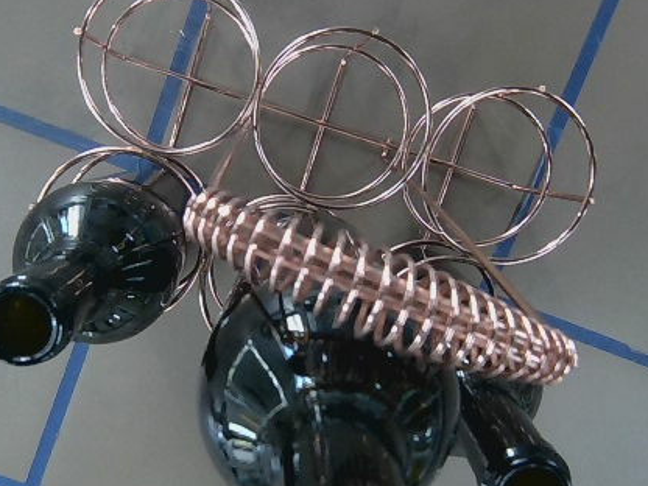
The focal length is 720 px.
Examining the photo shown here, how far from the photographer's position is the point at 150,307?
11.93 inches

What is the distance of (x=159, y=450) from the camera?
48.6 cm

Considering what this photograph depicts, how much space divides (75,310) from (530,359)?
0.141 m

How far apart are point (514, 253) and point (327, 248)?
1.164ft

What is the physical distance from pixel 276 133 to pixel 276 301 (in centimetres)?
28.5

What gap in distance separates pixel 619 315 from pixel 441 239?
0.137 metres

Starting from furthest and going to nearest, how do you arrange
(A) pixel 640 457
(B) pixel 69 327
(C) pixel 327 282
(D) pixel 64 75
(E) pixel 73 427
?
(A) pixel 640 457
(E) pixel 73 427
(D) pixel 64 75
(B) pixel 69 327
(C) pixel 327 282

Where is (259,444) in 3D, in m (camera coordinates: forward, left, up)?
(0.173, 0.016, -0.049)

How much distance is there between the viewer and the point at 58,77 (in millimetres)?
447

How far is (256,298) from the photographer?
19.6cm

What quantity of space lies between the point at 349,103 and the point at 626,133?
181 millimetres

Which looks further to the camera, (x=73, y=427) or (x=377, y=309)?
(x=73, y=427)

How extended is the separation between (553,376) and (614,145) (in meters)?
0.353

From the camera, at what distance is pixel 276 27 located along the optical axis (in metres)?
0.452

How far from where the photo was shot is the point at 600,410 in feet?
1.656

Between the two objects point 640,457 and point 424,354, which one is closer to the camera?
point 424,354

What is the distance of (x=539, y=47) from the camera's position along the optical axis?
46.5cm

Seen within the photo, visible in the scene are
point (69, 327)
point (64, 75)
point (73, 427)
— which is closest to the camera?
point (69, 327)

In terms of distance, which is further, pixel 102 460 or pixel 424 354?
pixel 102 460

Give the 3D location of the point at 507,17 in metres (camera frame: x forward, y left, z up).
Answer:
(0.461, -0.114, 0.140)

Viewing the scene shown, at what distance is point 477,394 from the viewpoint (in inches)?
11.05

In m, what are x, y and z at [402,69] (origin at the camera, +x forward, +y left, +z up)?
(0.461, -0.049, 0.109)

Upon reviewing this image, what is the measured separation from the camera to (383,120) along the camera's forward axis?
46.4cm
